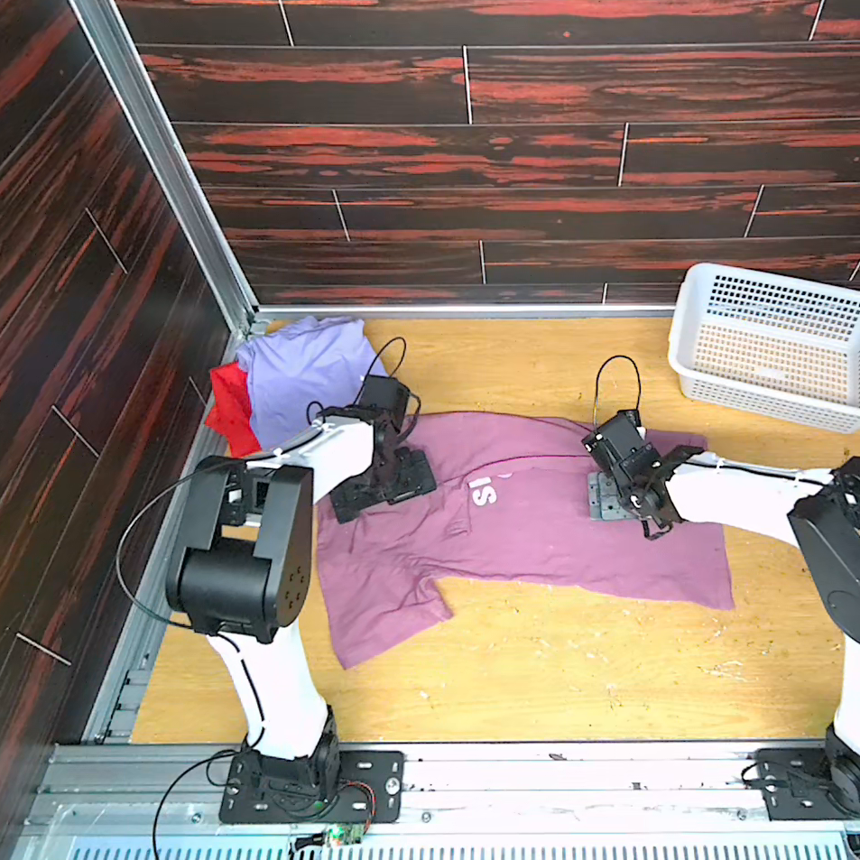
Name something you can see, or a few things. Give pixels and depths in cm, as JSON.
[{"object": "white perforated plastic basket", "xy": [803, 352], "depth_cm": 115.9}, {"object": "aluminium front rail", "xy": [484, 801], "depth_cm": 75.1}]
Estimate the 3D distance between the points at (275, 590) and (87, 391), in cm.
51.7
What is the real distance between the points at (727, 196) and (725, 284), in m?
0.162
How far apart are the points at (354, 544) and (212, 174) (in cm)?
61.2
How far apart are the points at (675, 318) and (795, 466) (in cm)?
29.6
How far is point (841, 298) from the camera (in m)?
1.121
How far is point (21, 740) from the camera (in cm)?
72.4
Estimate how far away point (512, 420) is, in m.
1.056
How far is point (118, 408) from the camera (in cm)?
91.1
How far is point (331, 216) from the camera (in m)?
1.086
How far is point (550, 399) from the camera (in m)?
1.118
